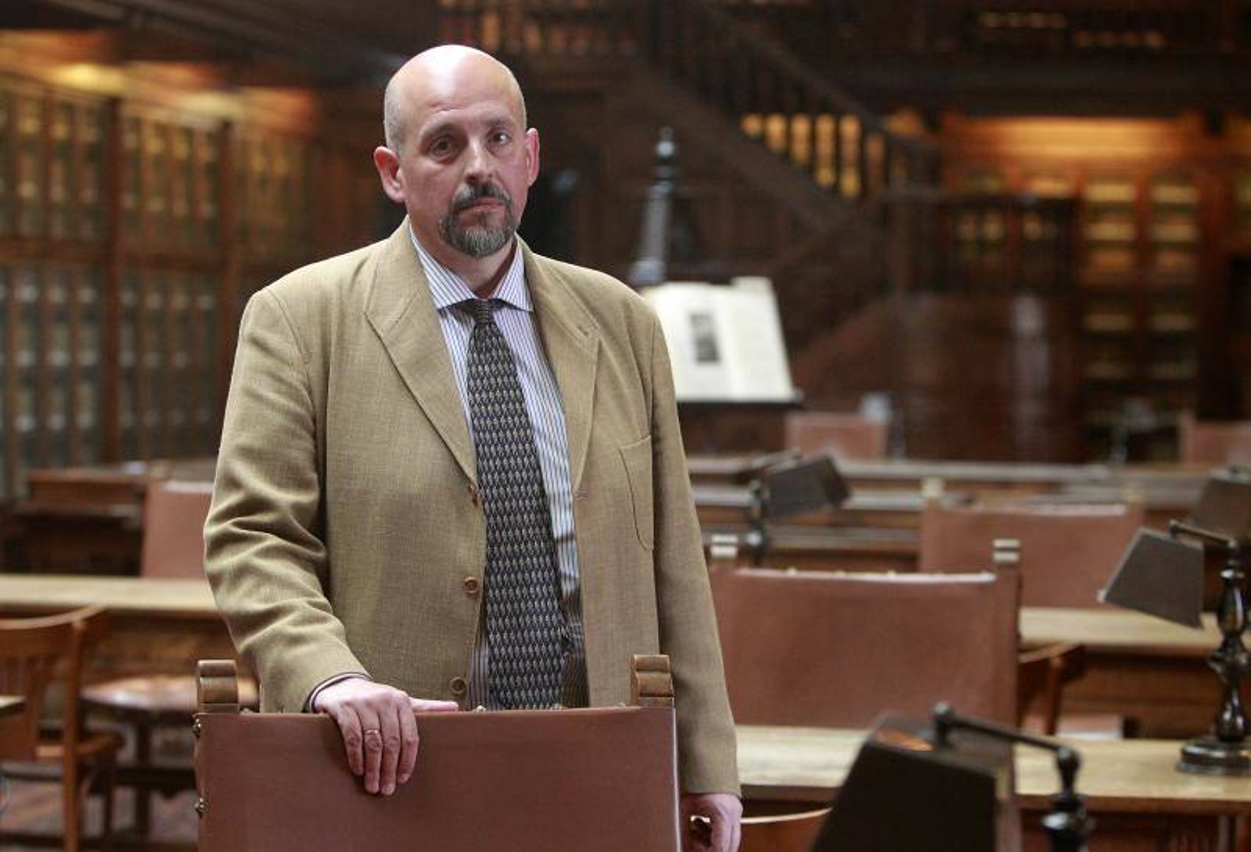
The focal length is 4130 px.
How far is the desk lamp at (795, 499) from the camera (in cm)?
1010.9
